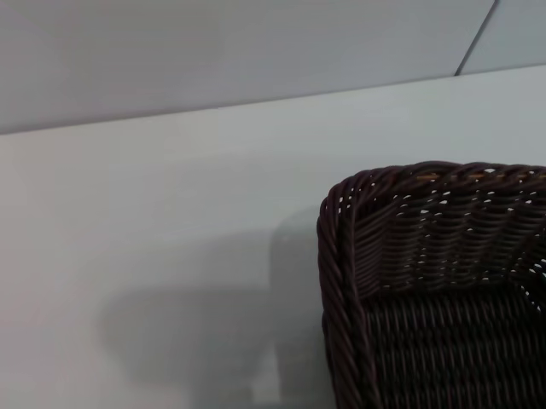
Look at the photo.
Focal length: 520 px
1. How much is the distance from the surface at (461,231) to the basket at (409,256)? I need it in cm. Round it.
3
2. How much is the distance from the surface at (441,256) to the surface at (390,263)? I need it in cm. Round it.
3
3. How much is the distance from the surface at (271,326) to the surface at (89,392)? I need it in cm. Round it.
12
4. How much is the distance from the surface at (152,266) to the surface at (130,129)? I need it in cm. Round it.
13
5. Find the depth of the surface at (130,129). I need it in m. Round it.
0.42
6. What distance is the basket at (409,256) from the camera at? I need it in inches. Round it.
13
